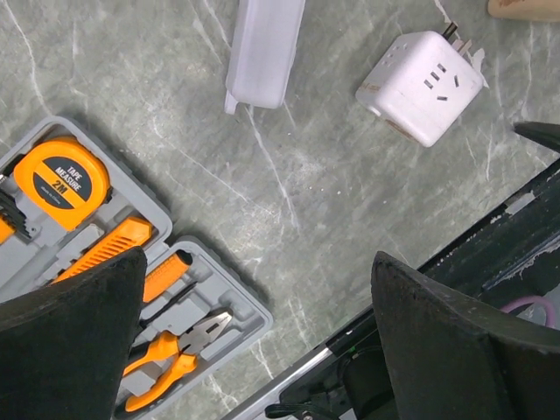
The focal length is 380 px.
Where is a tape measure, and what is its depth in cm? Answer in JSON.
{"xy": [62, 177], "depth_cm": 27.1}
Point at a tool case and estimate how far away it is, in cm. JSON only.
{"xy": [28, 260], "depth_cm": 30.2}
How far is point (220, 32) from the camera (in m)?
0.273
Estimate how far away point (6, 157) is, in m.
0.264
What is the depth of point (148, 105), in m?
0.286
